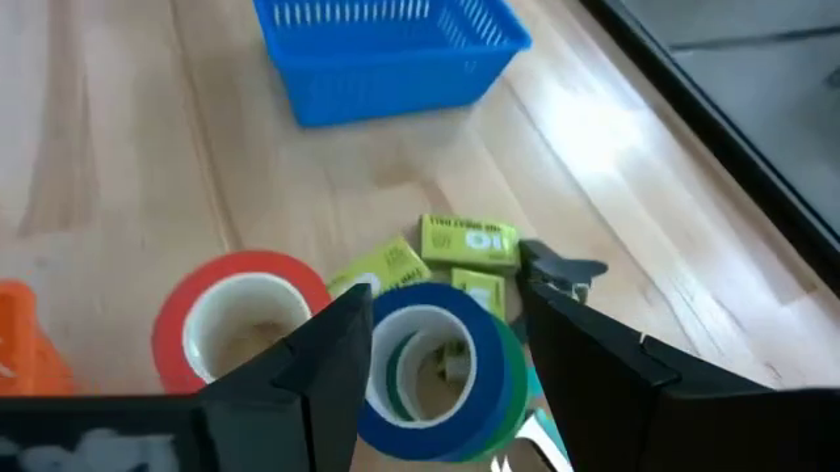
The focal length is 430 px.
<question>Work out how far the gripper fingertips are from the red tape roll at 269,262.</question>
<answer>My estimate: 8.7cm.</answer>
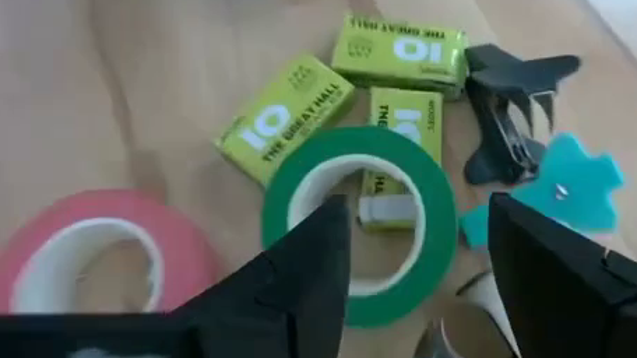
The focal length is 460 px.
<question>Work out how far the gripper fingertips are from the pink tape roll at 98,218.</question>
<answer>My estimate: 11.3cm.</answer>
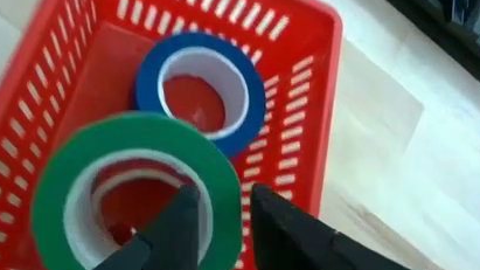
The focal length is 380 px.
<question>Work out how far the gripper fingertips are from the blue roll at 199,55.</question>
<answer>My estimate: 8.8cm.</answer>
